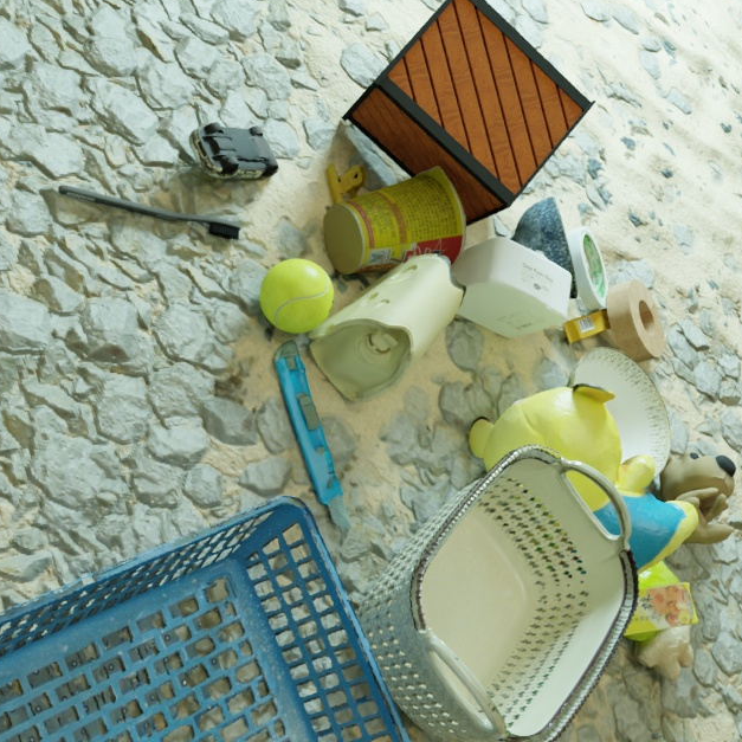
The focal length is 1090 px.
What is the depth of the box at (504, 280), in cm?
110.8
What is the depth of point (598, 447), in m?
0.989
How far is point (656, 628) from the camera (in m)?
1.065
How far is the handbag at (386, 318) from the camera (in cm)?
98.0
